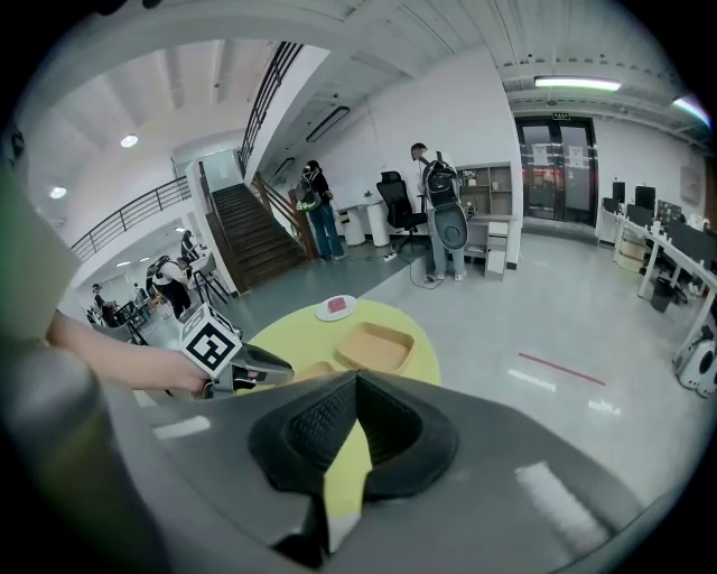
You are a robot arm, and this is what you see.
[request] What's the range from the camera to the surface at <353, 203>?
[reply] 127.0 inches
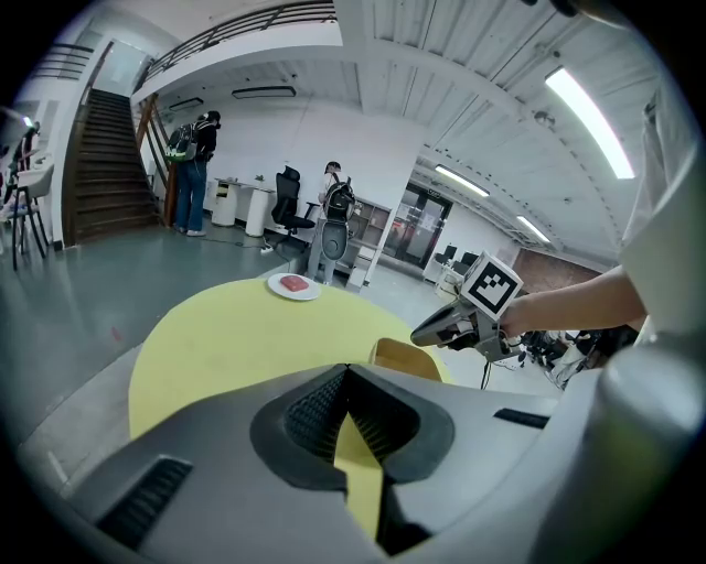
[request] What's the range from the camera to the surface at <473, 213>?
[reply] 155.3 inches
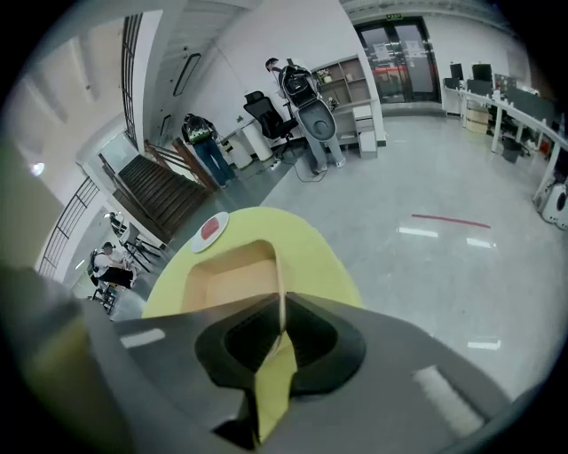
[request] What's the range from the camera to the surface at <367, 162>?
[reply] 56.3 inches
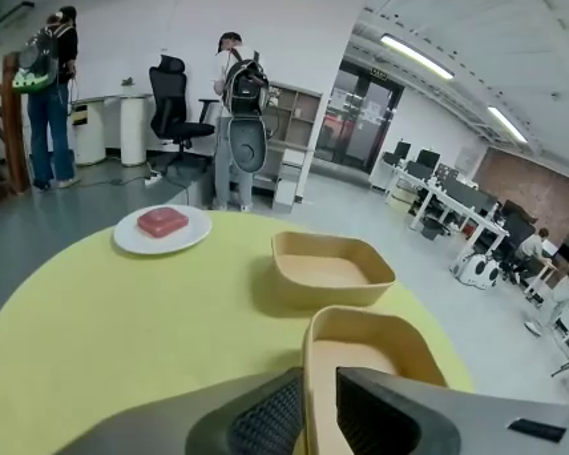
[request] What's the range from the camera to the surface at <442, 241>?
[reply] 109.7 inches
